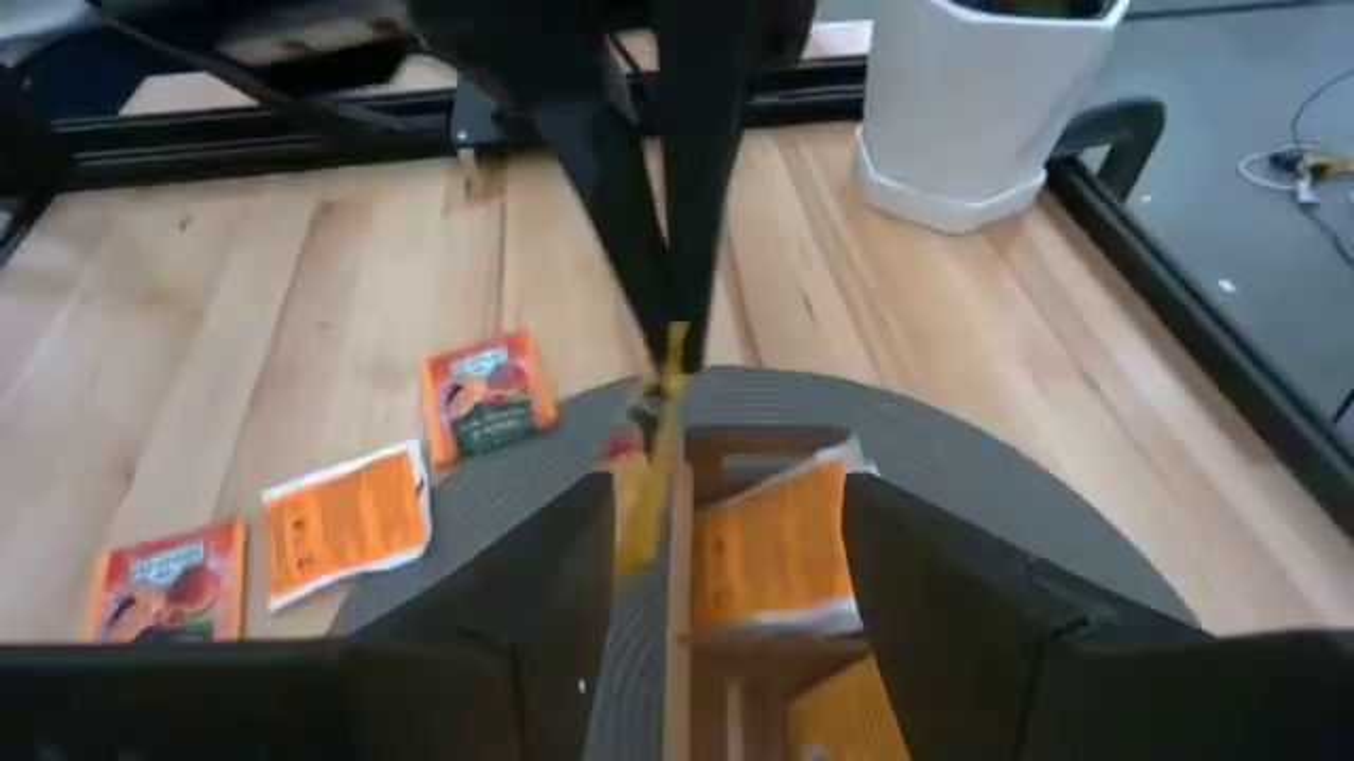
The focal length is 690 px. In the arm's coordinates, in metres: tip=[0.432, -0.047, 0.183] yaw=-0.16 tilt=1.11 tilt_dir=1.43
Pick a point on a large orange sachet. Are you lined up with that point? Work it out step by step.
Large orange sachet: pixel (487, 387)
Spot straight below the gripper: below the picture
Offset right in the picture: about -0.116 m
Offset up in the picture: about 0.190 m
Picture right, in the arm's axes = (cos(yaw), sin(yaw)) = (cos(-0.16), sin(-0.16)) = (0.987, -0.159)
Picture up, in the arm's axes = (-sin(yaw), cos(yaw)) = (0.159, 0.987)
Move = offset right * picture right + offset up * picture up = -0.116 * (0.987, -0.159) + 0.190 * (0.159, 0.987) = (-0.084, 0.206) m
New position = tip + move = (0.432, -0.047) + (-0.084, 0.206) = (0.348, 0.159) m
Length of the move = sqrt((-0.084)^2 + 0.206^2) = 0.222 m
Lined up (within 0.02 m)? 0.222 >= 0.02, so no
